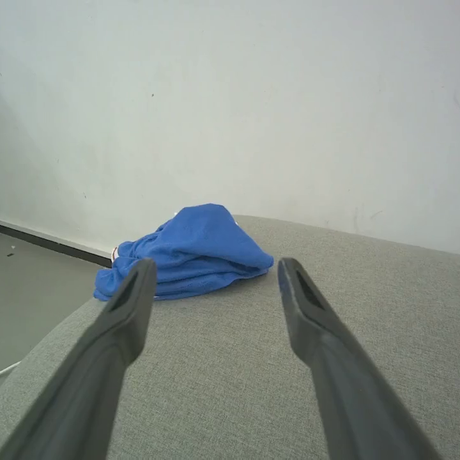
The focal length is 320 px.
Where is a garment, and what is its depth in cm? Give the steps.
Pixel: (206, 254)
Edges: (165, 223), (189, 296)
Apparent size = sqrt((189 - 165)^2 + (296 - 223)^2) = 77 px
Actual size ≈ 9.0 cm
Distance = focal length * actual size / apparent size = 320 * 9.0 / 77 = 37.4 cm
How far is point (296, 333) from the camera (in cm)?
8.2
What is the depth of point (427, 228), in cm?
61.6
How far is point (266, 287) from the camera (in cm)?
38.3
